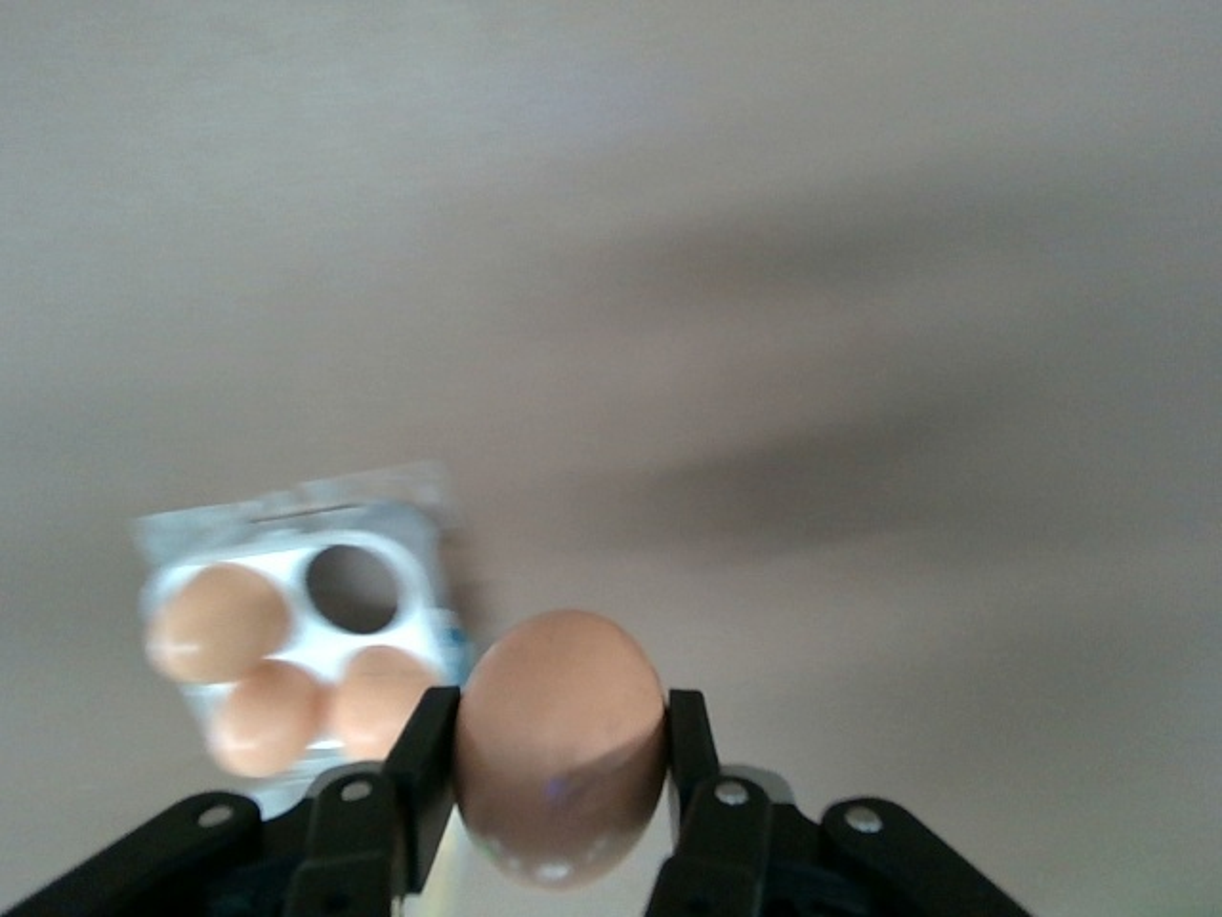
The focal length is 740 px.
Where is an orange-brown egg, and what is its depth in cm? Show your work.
Location: (270, 717)
Endpoints: (231, 693), (304, 749)
Apparent span = sqrt((304 - 231)**2 + (749 - 693)**2) = 92 px
Real span ~ 3.4 cm
Distance = focal length * real span / apparent span = 740 * 3.4 / 92 = 27.3 cm
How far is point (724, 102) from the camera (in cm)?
23.9
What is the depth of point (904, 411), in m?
0.278
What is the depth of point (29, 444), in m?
0.290
